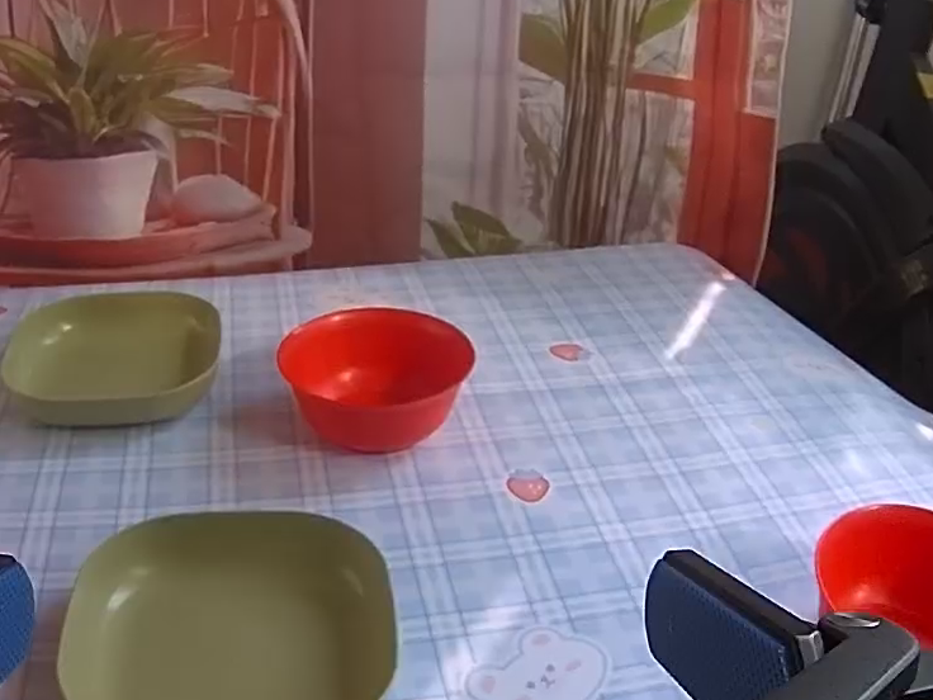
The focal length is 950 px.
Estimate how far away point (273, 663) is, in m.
0.41
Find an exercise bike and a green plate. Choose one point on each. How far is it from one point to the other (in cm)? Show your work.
Exercise bike: at (886, 260), depth: about 90.5 cm
Green plate: at (225, 638), depth: about 42.5 cm
Offset across the image: about 68.6 cm
Depth offset = 90.5 - 42.5 = 48.0 cm
Total distance = sqrt(offset across the image^2 + depth offset^2) = sqrt(68.6^2 + 48.0^2) = 83.7 cm
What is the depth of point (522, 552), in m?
0.48
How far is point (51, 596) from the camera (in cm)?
45.7
